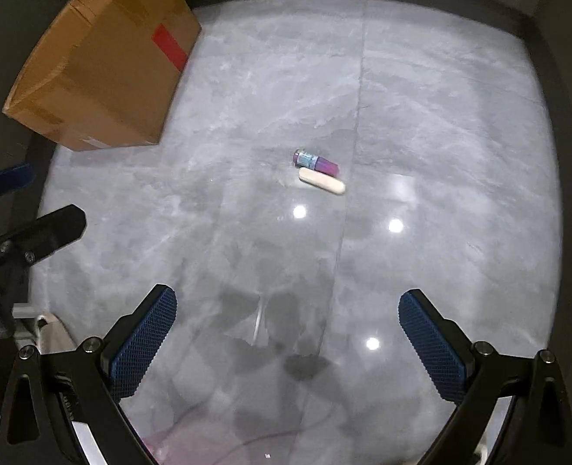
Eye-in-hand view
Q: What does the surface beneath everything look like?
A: It is a smooth, glossy grey surface with mottled marks and bright reflections of lights.
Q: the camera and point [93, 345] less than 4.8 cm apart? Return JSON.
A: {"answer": false}
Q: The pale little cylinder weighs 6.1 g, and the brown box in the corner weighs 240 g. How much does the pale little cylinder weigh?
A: The pale little cylinder weighs 6.1 g.
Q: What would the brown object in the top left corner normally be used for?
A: Storing or shipping things
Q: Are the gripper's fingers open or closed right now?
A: The gripper's fingers are wide open.
